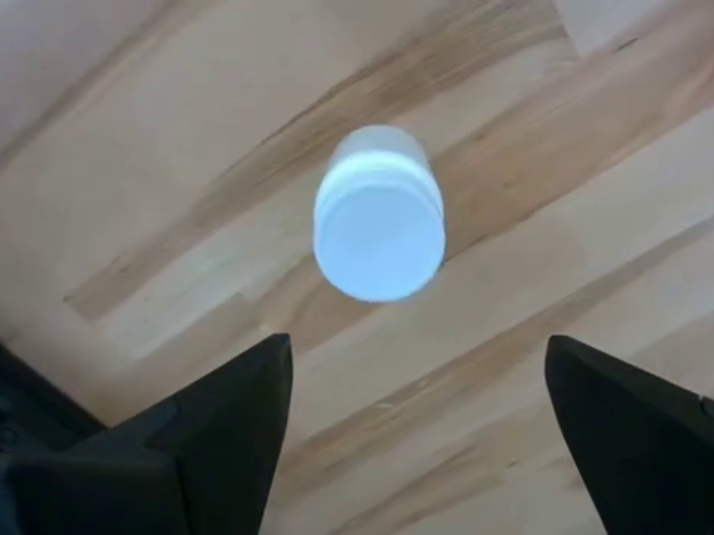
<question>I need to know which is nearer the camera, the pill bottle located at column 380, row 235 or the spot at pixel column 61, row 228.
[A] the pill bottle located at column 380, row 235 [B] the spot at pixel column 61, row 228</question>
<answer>A</answer>
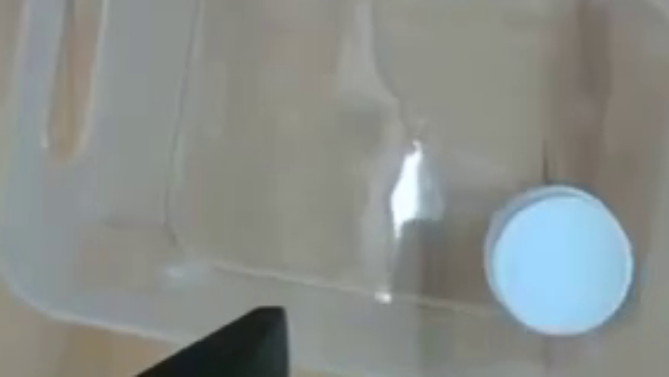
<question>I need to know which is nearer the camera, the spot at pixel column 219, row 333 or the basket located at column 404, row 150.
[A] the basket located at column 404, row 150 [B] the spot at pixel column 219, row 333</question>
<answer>B</answer>
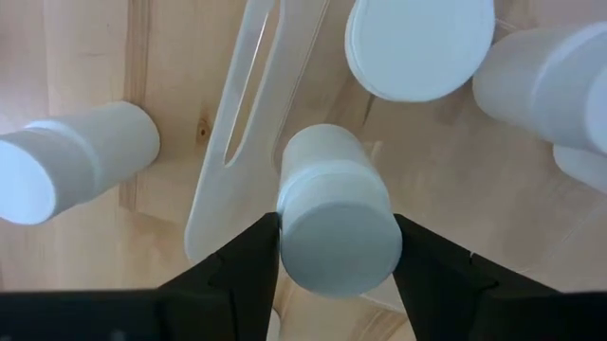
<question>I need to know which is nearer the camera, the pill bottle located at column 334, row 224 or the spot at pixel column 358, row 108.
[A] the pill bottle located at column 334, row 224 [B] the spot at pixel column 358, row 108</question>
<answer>A</answer>
